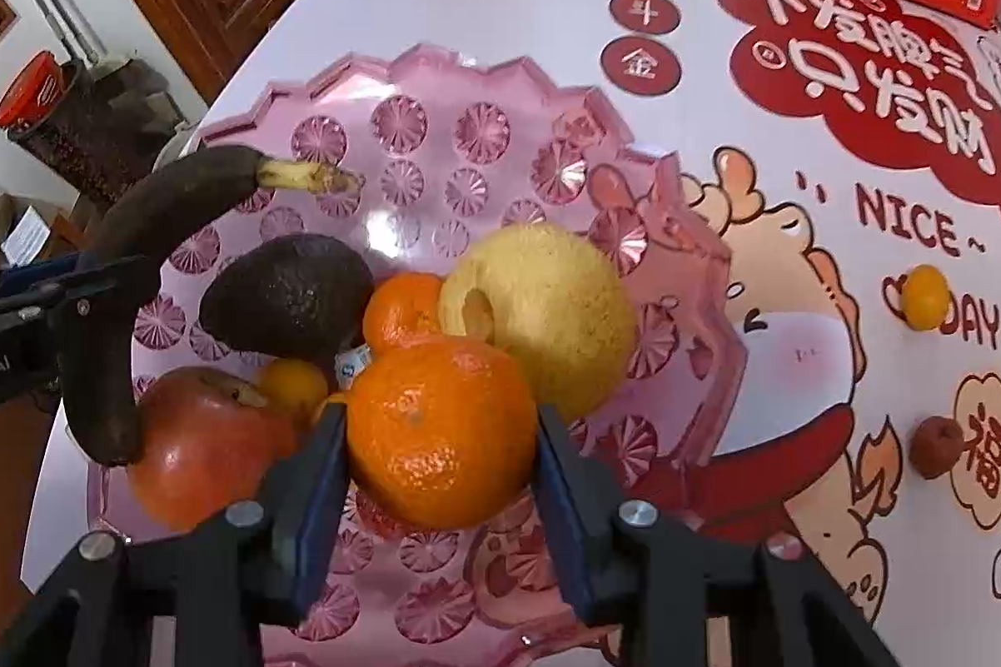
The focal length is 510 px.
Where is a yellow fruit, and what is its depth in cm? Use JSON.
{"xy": [536, 291], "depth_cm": 14.9}
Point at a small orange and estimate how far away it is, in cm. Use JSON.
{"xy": [402, 309], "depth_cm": 20.3}
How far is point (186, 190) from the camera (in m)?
0.18
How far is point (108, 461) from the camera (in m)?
0.15
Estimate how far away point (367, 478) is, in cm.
10.0
